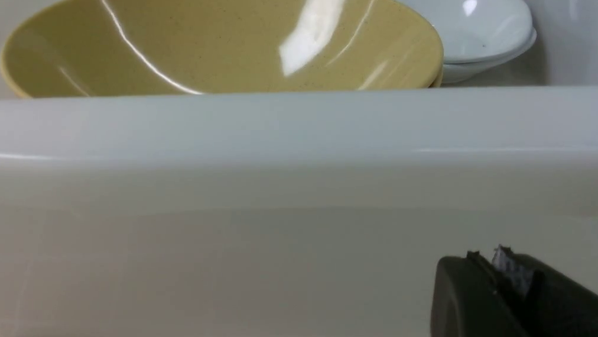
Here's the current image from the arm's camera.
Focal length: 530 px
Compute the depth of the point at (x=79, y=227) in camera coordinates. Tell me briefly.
Close to 162 millimetres.
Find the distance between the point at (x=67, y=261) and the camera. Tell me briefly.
Roughly 180 millimetres from the viewpoint.
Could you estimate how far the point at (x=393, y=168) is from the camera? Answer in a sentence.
It's about 134 millimetres away.
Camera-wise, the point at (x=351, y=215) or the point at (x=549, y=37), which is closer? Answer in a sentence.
The point at (x=351, y=215) is nearer the lens.
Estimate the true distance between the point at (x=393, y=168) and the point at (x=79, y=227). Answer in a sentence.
The distance is about 96 millimetres.
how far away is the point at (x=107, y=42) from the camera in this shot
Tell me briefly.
Estimated at 329 millimetres.
